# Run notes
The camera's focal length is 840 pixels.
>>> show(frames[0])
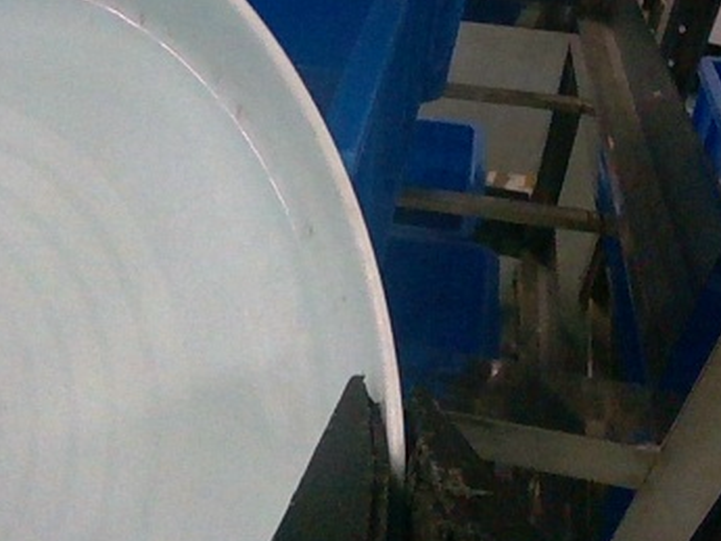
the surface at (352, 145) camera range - 24.7 cm
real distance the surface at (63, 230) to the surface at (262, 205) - 3.5 cm
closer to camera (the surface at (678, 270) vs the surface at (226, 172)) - the surface at (226, 172)
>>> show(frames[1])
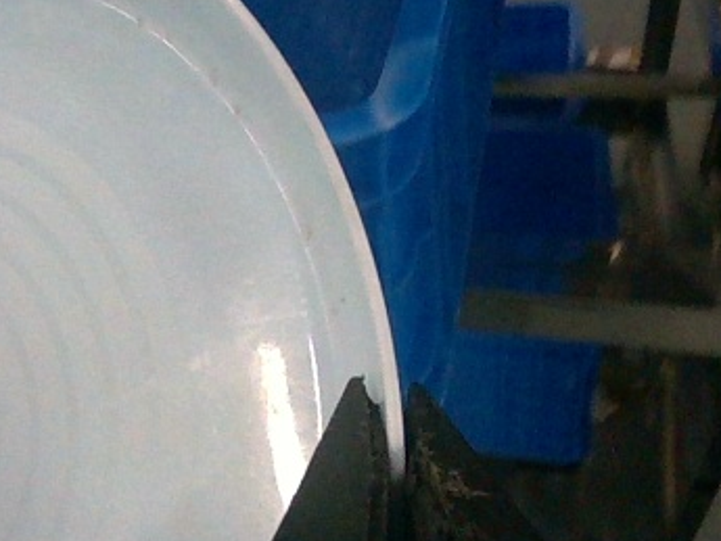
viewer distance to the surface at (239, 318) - 11.5 cm
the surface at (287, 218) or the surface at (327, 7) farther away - the surface at (327, 7)
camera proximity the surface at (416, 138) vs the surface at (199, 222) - the surface at (199, 222)
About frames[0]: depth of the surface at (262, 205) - 11.1 cm
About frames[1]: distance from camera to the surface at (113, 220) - 12.4 cm
